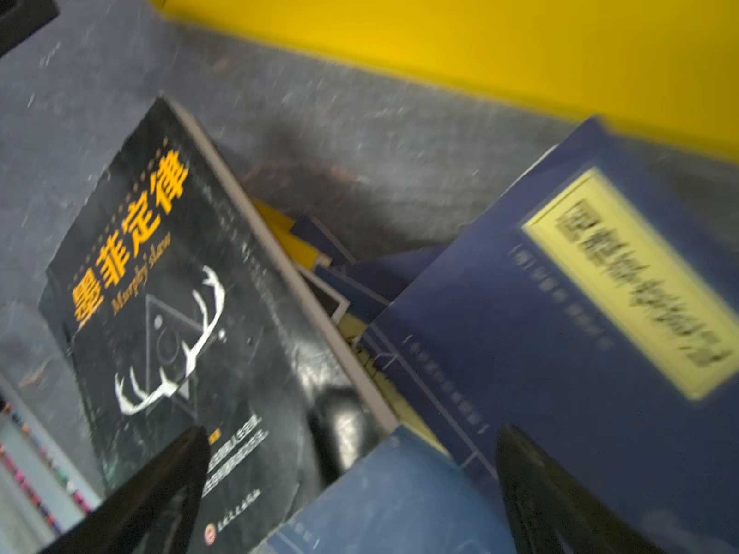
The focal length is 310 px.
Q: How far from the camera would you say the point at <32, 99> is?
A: About 13.3 in
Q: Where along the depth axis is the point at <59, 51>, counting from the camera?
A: About 13.4 in
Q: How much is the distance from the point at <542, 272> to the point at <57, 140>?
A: About 18.7 in
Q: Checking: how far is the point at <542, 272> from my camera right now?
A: About 5.4 in
